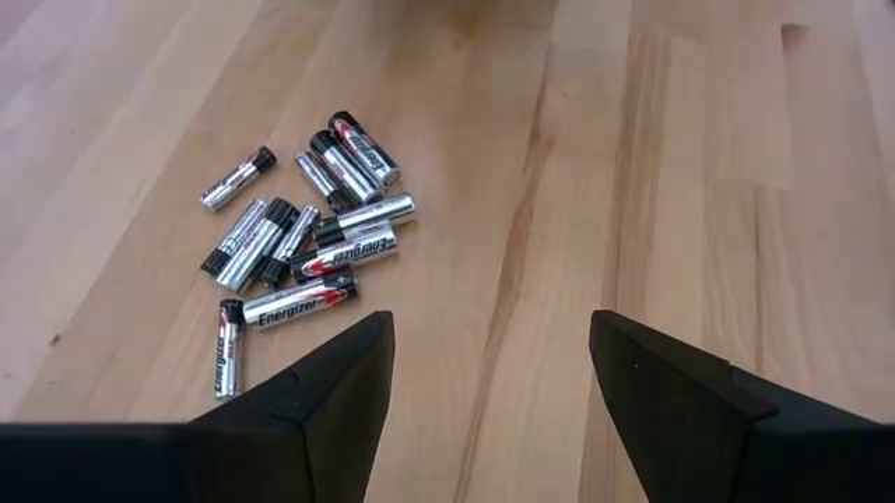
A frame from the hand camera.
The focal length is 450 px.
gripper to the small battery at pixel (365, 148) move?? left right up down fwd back left: 2.2 inches / up: 1.1 inches / forward: 5.5 inches
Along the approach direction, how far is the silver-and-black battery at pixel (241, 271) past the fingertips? 3.7 inches
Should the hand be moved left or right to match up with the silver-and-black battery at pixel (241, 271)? left
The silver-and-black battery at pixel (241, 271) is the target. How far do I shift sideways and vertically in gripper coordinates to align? left: 4.2 inches / down: 0.9 inches
